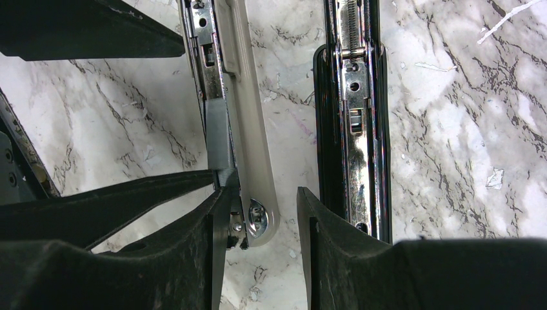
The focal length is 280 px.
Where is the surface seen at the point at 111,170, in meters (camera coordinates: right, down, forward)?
(-0.116, 0.010, 0.198)

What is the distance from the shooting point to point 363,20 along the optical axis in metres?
0.125

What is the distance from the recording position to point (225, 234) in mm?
128

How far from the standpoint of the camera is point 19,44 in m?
0.111

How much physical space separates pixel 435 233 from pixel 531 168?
0.059 meters

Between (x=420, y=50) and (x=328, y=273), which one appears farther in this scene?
(x=420, y=50)

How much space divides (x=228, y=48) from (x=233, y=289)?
16.0 cm

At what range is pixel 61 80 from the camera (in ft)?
0.625

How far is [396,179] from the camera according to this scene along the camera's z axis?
160 mm

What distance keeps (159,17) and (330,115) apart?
0.393 ft

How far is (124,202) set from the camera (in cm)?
9.4

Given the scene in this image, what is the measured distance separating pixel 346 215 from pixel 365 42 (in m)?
0.083

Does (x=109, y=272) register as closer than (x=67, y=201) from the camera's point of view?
Yes

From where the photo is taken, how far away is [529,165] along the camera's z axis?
0.145 meters

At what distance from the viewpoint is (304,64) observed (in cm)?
15.7

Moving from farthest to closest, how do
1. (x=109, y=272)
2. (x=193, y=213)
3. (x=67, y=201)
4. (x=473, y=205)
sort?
(x=473, y=205) > (x=193, y=213) > (x=67, y=201) > (x=109, y=272)

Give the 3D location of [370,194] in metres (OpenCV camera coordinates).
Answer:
(0.047, 0.019, 0.137)

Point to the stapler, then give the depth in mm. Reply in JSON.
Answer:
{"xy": [351, 129], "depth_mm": 133}
